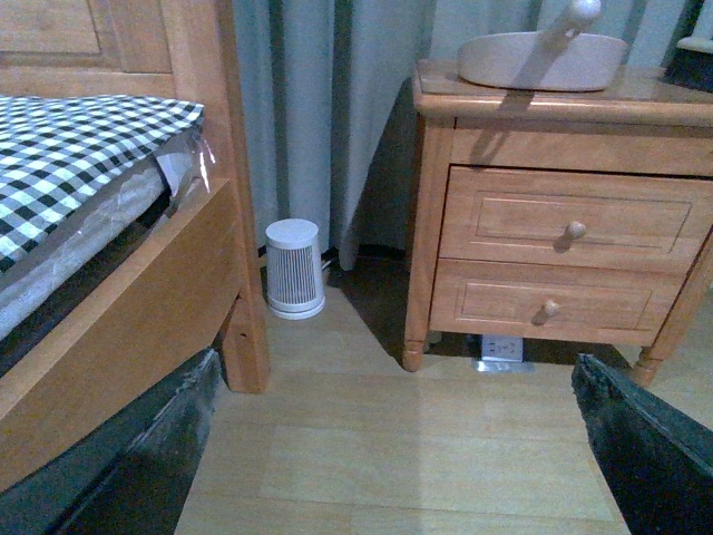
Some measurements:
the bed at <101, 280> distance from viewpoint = 347 millimeters.
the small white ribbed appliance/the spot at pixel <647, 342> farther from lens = The small white ribbed appliance.
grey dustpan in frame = No.
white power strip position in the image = <501, 348>
